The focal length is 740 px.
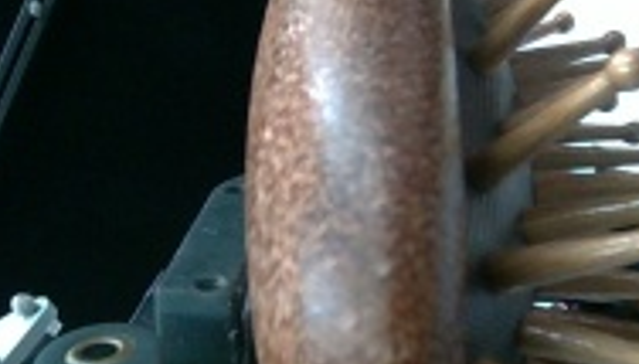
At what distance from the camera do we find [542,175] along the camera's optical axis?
0.282 feet

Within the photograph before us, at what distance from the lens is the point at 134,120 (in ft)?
4.052

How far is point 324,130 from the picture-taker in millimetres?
64

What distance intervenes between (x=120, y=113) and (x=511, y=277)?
3.957 ft

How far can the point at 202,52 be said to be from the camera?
128.0cm

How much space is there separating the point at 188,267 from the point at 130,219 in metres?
1.196

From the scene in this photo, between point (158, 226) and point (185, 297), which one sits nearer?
point (185, 297)

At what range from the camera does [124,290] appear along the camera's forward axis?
4.095 feet

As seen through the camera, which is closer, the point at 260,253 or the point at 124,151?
the point at 260,253

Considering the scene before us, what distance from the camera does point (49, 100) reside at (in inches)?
46.19

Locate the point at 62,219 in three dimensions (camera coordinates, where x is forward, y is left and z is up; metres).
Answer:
(1.195, 0.401, -0.059)

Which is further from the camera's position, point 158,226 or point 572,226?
point 158,226

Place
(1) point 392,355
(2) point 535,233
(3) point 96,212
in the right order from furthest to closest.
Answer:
(3) point 96,212
(2) point 535,233
(1) point 392,355

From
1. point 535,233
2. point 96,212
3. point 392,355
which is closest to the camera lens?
point 392,355

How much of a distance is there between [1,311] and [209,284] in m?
1.199

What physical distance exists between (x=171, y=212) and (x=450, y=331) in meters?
1.237

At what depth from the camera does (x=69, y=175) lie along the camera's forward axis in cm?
119.5

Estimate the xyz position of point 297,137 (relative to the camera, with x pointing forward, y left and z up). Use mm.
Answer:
(65, 2, 4)

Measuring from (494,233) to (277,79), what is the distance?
0.027m

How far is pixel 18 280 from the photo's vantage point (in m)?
1.176

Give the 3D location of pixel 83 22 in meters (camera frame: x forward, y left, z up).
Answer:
(1.188, 0.369, 0.251)

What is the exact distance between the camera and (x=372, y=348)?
0.196 feet
